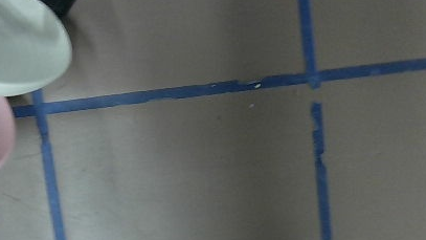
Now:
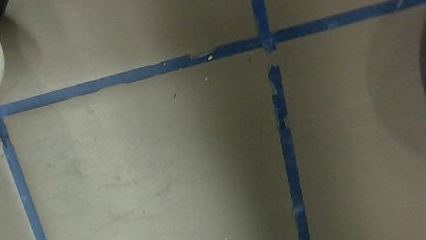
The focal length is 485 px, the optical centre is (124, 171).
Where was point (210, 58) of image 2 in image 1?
[257, 86]
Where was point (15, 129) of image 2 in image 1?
[56, 128]
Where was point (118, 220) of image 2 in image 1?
[144, 238]
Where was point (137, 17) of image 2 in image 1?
[194, 37]
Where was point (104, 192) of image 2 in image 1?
[134, 206]
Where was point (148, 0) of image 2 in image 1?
[206, 23]
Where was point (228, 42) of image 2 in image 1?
[276, 73]
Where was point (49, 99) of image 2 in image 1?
[95, 104]
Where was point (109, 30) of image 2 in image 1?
[165, 46]
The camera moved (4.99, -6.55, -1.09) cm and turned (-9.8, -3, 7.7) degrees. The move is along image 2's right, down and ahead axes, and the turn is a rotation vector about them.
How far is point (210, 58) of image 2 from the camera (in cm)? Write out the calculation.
In image 1: (257, 86)
Lens distortion: small
Without the rotation = (257, 86) rotated by (9.8, 3, -7.7) degrees = (273, -25)
Disparity in y = -25 - 58 = -83 px
Pixels from centre = -25 - 171 = -196 px
Depth = (focal length * move down - pixels from centre * move ahead) / disparity = (485 * (-6.55) - (-196) * (-1.09)) / (-83) = (-3176.75 - 213.64) / (-83) = -3390.39 / (-83) = 40.8 cm
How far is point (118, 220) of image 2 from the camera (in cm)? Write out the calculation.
In image 1: (144, 238)
Lens distortion: small
Without the rotation = (144, 238) rotated by (9.8, 3, -7.7) degrees = (172, 150)
Disparity in y = 150 - 220 = -70 px
Pixels from centre = 150 - 171 = -21 px
Depth = (focal length * move down - pixels from centre * move ahead) / disparity = (485 * (-6.55) - (-21) * (-1.09)) / (-70) = (-3176.75 - 22.89) / (-70) = -3199.64 / (-70) = 45.7 cm
